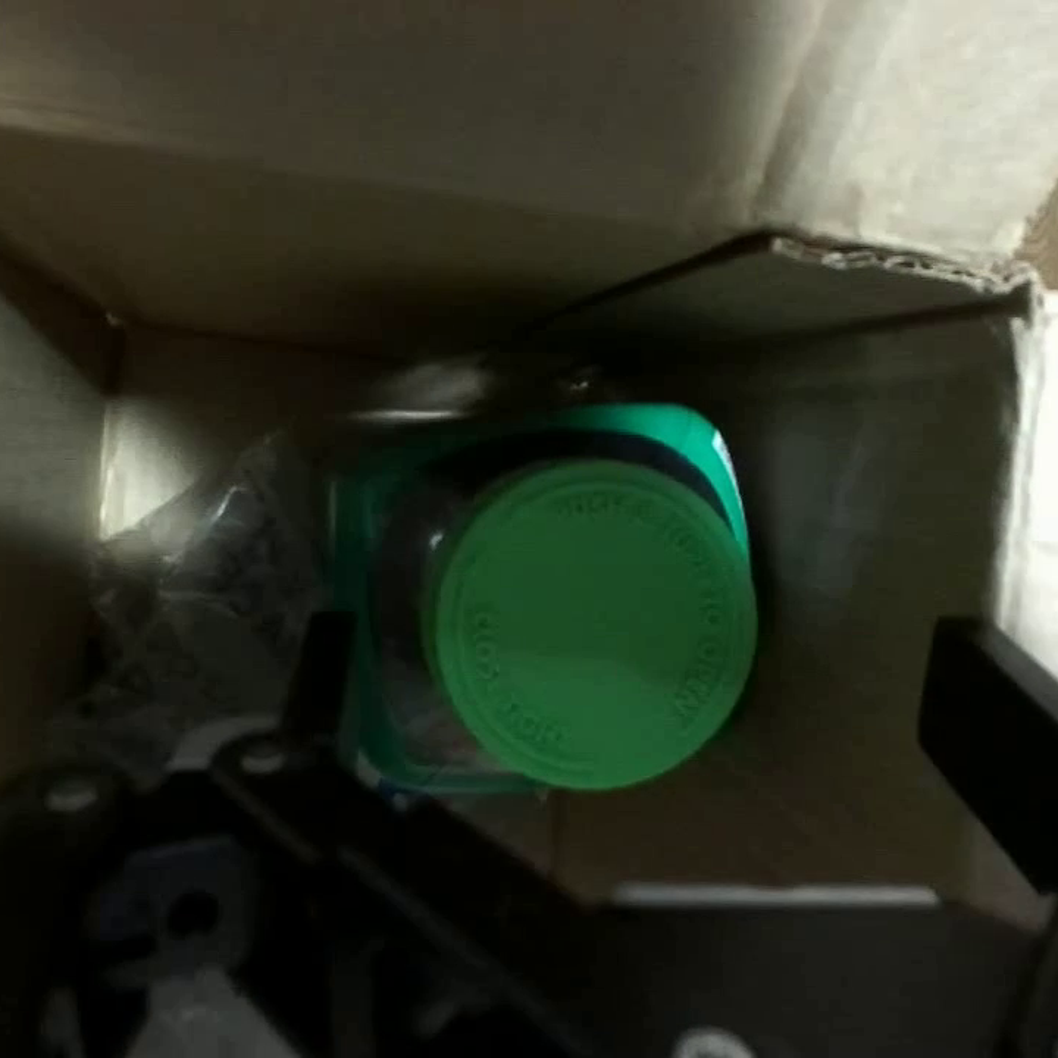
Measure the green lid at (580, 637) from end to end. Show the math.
True span: about 5.7 cm
Edges: (493, 754), (691, 491)
Apparent span = sqrt((691 - 493)^2 + (754 - 491)^2) = 329 px
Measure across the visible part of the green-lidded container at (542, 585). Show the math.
True span: about 7.0 cm
Edges: (530, 417), (557, 785)
Apparent span = sqrt((557 - 530)^2 + (785 - 417)^2) = 369 px
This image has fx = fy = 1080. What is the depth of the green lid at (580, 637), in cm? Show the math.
Distance = focal length * true span / apparent span = 1080 * 5.7 / 329 = 18.7 cm
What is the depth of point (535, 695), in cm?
18.6
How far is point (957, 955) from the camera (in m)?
0.09
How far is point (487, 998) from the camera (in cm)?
7.9
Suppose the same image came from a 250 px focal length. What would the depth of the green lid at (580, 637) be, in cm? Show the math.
Distance = focal length * true span / apparent span = 250 * 5.7 / 329 = 4.3 cm
